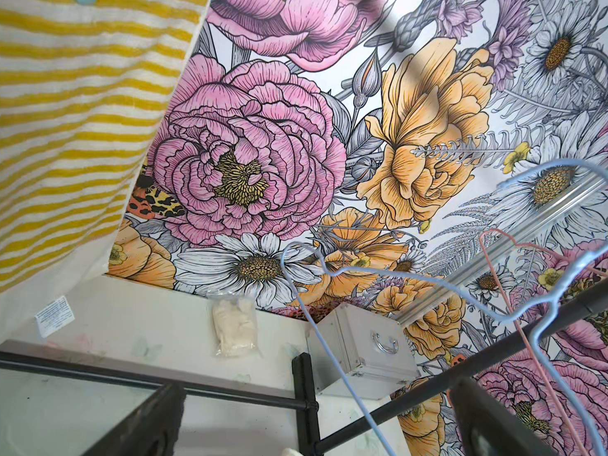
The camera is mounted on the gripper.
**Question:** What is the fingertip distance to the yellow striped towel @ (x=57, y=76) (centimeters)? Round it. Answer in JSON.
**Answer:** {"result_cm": 21}

